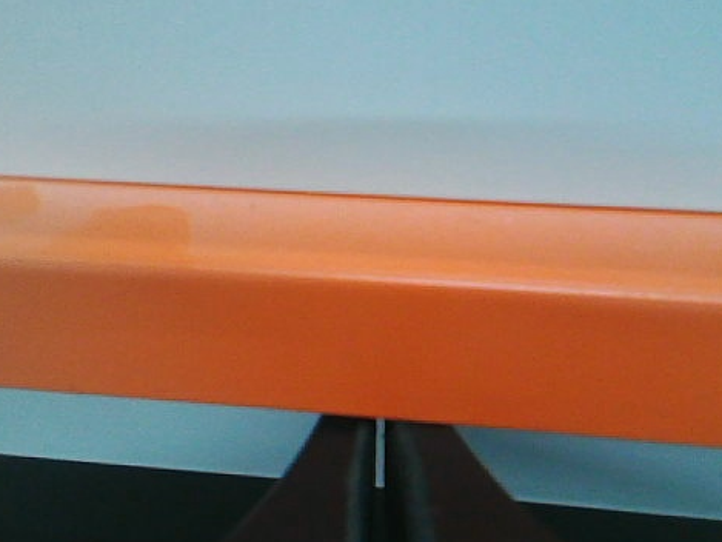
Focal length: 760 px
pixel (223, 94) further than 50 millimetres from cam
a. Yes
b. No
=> a.
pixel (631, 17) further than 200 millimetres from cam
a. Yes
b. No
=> b.
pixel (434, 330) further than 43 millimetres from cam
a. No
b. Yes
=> b.
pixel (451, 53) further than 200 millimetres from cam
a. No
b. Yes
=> a.
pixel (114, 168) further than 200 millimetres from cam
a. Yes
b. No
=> b.
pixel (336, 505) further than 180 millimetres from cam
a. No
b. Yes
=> a.
